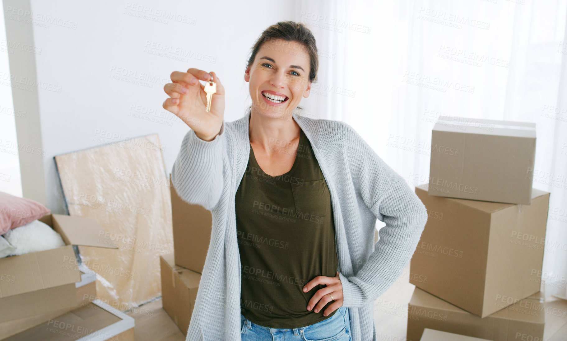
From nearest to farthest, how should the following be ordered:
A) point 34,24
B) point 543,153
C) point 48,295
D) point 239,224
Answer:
point 239,224 → point 48,295 → point 34,24 → point 543,153

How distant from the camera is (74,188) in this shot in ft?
7.69

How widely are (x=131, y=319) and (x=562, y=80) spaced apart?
7.82 ft

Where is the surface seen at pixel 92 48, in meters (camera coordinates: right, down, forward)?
(-0.99, -0.64, 2.35)

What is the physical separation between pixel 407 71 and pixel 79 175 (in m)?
2.08

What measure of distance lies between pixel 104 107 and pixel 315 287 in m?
1.76

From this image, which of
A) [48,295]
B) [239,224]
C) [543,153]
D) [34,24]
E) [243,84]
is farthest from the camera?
[243,84]

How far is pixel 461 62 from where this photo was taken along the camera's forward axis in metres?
2.69

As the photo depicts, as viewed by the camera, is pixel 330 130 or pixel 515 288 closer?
pixel 330 130

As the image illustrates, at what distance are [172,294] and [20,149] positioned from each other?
1.06 meters

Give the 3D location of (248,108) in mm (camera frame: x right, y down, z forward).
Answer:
(-111, -195, 1413)

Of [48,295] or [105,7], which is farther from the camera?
[105,7]

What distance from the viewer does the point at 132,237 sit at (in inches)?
100

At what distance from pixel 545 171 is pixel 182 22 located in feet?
7.43

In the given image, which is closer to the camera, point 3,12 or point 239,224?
point 239,224

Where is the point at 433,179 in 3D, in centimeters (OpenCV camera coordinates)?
(60, 4, 180)

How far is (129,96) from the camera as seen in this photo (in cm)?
257

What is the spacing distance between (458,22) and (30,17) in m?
2.27

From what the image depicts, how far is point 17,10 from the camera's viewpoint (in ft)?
6.84

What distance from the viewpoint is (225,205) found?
43.9 inches

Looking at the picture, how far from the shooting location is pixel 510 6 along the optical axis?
2473 mm

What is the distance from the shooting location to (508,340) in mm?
1827

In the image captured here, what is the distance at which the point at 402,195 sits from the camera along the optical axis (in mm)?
1256
